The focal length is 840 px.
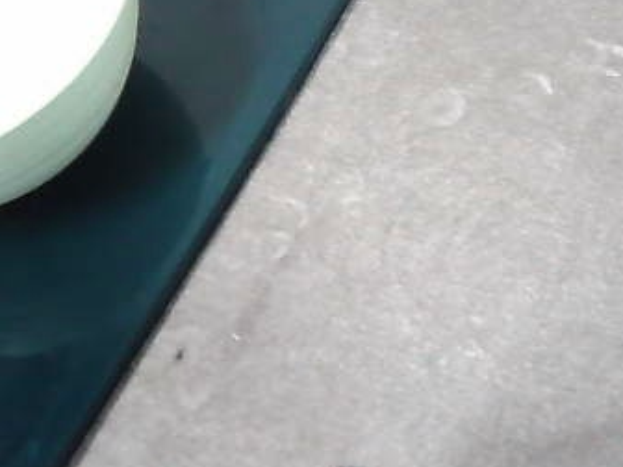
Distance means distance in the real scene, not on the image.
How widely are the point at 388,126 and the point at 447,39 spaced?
0.04m

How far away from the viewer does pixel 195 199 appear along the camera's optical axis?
0.26 metres

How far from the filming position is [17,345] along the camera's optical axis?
0.794ft

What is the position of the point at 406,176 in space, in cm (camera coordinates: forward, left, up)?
(26.5, -2.9, 1.7)

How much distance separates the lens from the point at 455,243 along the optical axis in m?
0.25

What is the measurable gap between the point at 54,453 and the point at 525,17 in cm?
20.5

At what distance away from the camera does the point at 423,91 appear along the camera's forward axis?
28.1 cm

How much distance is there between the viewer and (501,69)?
28.3cm

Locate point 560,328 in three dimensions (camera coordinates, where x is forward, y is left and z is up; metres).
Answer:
(0.237, -0.069, -0.027)

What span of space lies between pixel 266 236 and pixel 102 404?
71 mm

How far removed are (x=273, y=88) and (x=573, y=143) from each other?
0.10 meters

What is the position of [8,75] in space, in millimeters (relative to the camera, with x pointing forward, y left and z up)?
(287, 104, 54)

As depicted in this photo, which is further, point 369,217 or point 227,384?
point 369,217

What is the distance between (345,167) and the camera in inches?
10.59

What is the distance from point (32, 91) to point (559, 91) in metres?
0.17

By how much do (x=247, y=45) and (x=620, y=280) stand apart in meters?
0.14

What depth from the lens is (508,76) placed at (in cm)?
28.1

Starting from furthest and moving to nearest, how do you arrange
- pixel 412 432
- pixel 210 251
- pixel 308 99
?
pixel 308 99
pixel 210 251
pixel 412 432

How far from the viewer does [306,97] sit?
11.18 inches

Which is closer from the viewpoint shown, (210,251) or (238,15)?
(210,251)

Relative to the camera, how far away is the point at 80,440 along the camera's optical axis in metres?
0.23

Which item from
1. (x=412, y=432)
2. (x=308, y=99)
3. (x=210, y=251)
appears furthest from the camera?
(x=308, y=99)

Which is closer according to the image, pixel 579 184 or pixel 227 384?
pixel 227 384
